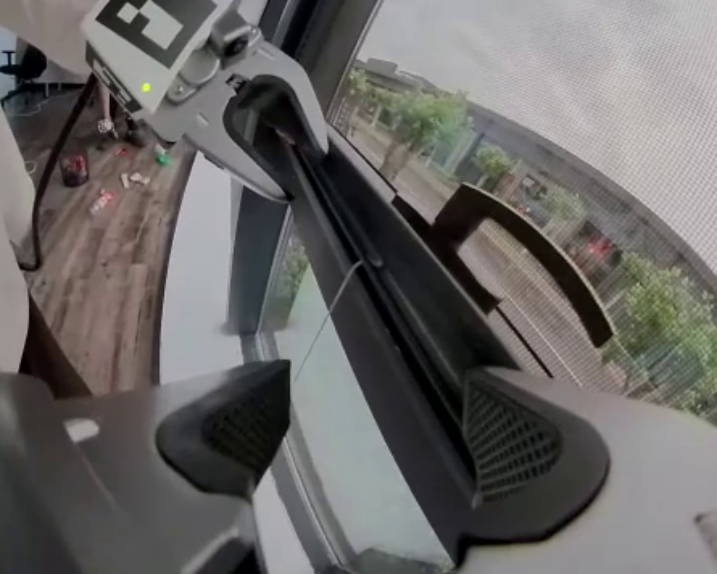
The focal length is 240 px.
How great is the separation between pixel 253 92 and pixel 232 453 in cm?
22.4

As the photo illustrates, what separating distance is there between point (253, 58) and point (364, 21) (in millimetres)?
295

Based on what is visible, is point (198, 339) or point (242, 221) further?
point (198, 339)

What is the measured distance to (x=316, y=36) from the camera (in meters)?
0.26

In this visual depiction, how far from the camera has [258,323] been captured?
0.89 meters

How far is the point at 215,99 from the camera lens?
11.6cm

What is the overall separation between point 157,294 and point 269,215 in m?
0.91

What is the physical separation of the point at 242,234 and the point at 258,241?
0.04 metres

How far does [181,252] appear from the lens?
113.7 cm

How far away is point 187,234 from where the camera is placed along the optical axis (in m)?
1.21

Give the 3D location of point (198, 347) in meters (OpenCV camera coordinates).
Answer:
(-0.643, 0.261, 0.901)

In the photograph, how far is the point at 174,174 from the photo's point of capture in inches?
60.81

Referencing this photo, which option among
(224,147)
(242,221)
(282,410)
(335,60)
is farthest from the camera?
(242,221)

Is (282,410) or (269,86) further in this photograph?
(269,86)

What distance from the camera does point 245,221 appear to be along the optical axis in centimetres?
53.7

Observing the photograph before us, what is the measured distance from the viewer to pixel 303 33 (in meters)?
0.26

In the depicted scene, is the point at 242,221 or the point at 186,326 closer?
the point at 242,221

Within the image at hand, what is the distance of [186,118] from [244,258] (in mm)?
559

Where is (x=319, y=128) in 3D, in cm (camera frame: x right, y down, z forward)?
(-3.5, -13.4, 17.9)

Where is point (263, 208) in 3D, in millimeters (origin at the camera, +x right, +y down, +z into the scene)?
(-221, -174, 519)

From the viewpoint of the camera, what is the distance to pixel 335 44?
0.893ft

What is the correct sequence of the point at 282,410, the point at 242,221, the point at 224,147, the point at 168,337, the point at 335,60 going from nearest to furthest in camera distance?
the point at 282,410 → the point at 224,147 → the point at 335,60 → the point at 242,221 → the point at 168,337

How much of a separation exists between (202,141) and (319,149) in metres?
0.09
